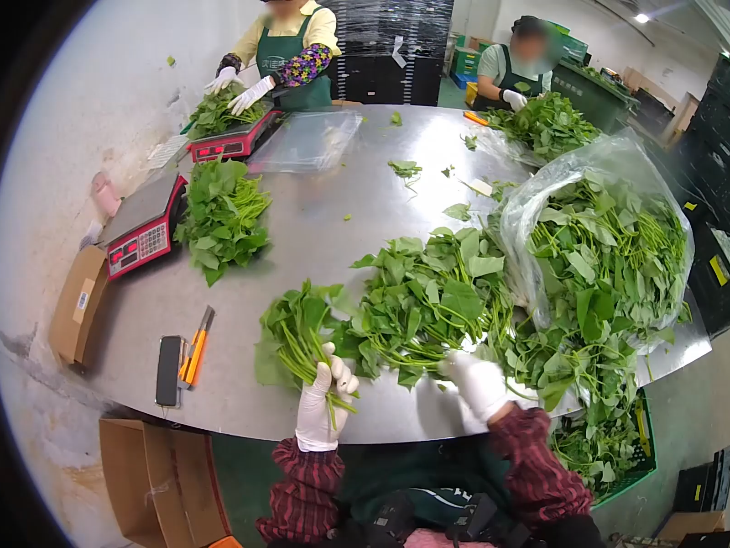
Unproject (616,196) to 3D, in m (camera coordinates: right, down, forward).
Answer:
(0.532, -0.184, 0.406)

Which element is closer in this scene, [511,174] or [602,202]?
[602,202]

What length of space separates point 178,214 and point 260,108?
19.89 inches

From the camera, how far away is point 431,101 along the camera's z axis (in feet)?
7.13

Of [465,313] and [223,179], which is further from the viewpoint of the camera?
[223,179]

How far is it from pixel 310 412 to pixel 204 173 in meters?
0.60

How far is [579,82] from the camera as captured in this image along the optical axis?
151.2 centimetres

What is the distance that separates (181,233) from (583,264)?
101.1cm

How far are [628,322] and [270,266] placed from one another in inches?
33.97

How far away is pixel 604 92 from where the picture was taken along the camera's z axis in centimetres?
135.6

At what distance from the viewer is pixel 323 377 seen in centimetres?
33.2

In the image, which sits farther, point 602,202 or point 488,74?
point 488,74

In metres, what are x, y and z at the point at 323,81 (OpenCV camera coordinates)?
(-0.244, -0.916, 1.105)

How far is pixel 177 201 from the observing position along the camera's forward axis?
78.5cm

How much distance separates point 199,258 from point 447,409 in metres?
0.67

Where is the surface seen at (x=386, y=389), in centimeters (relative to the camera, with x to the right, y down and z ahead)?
(3.5, 20.9, 48.0)

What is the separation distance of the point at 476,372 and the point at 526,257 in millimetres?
268

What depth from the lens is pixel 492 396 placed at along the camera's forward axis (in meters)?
0.34

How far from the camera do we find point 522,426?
28.6 cm

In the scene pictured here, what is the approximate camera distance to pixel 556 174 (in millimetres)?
500

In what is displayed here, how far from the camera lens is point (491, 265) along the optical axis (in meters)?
0.52

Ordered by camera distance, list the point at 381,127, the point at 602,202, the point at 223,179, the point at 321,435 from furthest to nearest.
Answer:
the point at 381,127 → the point at 223,179 → the point at 602,202 → the point at 321,435

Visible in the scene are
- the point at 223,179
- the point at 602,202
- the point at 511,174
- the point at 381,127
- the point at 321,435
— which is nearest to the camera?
the point at 321,435
